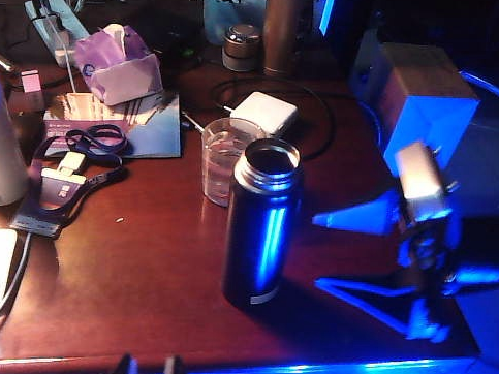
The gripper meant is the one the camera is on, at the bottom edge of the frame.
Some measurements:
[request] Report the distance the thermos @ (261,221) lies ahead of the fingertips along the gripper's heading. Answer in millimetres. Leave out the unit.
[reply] 274
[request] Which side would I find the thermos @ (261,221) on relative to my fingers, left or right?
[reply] right
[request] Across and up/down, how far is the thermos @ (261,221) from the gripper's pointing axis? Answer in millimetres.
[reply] right by 63 / down by 154
